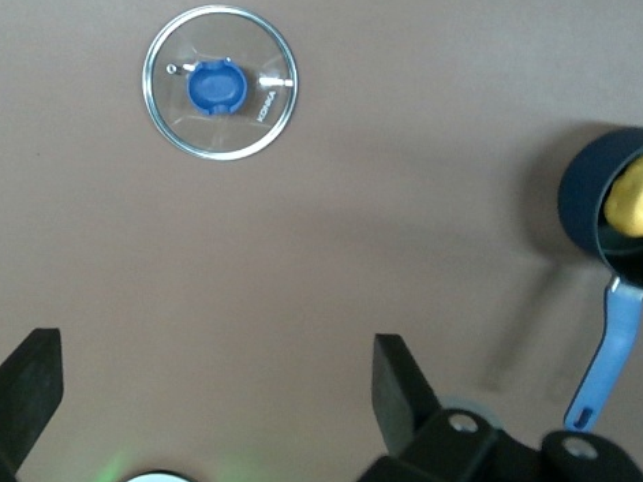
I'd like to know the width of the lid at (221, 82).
17.2 cm
